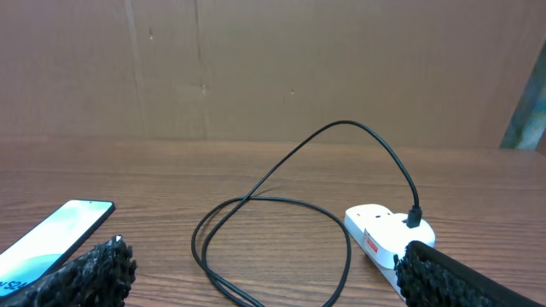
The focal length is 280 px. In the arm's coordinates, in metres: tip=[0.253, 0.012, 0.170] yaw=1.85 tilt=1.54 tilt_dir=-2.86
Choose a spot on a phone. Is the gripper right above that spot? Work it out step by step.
Phone: pixel (35, 257)
Going straight down, the gripper lands: below the picture
Offset right in the picture: about -0.271 m
Offset up in the picture: about 0.158 m
Picture right, in the arm's axes = (cos(yaw), sin(yaw)) = (cos(1.85), sin(1.85)) = (-0.276, 0.961)
Picture up, in the arm's axes = (-sin(yaw), cos(yaw)) = (-0.961, -0.276)
Move = offset right * picture right + offset up * picture up = -0.271 * (-0.276, 0.961) + 0.158 * (-0.961, -0.276) = (-0.077, -0.304) m
Target = tip + move = (0.253, 0.012) + (-0.077, -0.304) = (0.176, -0.292) m
Distance to move = sqrt((-0.077)^2 + (-0.304)^2) = 0.314 m
Lined up (within 0.02 m)? 0.314 >= 0.02, so no
